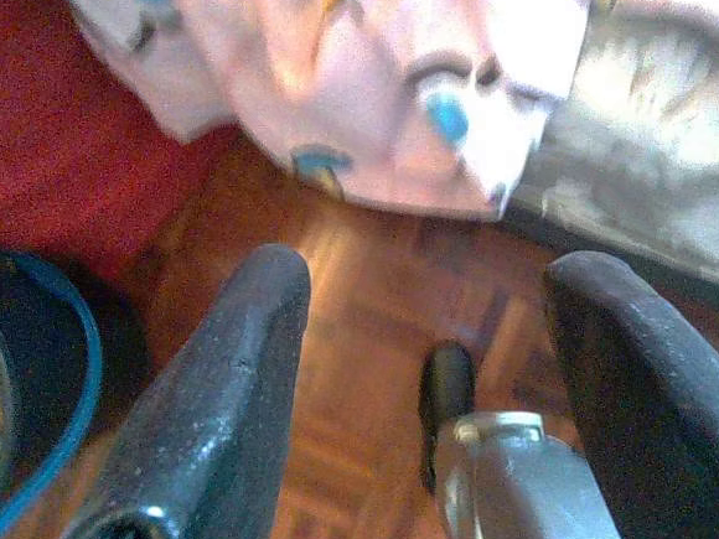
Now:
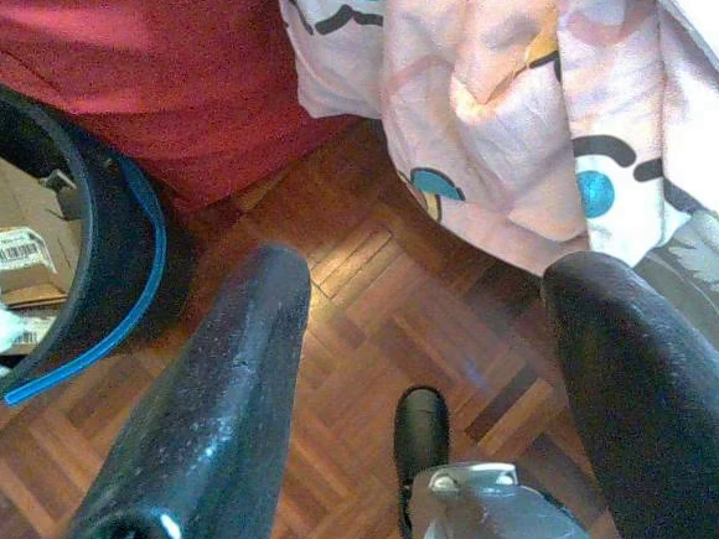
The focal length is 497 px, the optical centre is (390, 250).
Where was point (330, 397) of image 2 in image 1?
[324, 394]
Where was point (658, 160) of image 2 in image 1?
[493, 58]
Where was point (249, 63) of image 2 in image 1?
[91, 108]
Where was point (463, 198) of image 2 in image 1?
[350, 161]
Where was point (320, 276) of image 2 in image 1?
hidden
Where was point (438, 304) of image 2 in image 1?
[391, 267]
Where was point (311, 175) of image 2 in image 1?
[223, 193]
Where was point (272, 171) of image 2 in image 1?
[178, 203]
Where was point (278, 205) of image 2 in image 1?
[200, 232]
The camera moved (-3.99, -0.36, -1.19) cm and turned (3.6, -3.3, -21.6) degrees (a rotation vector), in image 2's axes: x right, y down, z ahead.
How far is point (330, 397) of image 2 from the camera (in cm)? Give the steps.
Match in image 1: (324, 394)
Lens distortion: small
With the camera's turn undone = (324, 394) rotated by (-3.6, 3.3, 21.6) degrees = (297, 397)
Parallax in x = 297 − 330 = -33 px
Pixels from centre = 297 − 390 = -93 px
Depth = (focal length × move right − pixels from centre × move ahead) / parallax = (497 × (-3.99) − (-93) × (-1.19)) / (-33) = (-1983.03 − 110.67) / (-33) = -2093.7 / (-33) = 63.4 cm
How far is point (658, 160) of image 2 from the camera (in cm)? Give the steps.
Match in image 1: (493, 58)
Lens distortion: small
With the camera's turn undone = (493, 58) rotated by (-3.6, 3.3, 21.6) degrees = (578, 146)
Parallax in x = 578 − 658 = -80 px
Pixels from centre = 578 − 390 = 188 px
Depth = (focal length × move right − pixels from centre × move ahead) / parallax = (497 × (-3.99) − 188 × (-1.19)) / (-80) = (-1983.03 − (-223.72)) / (-80) = -1759.31 / (-80) = 22.0 cm
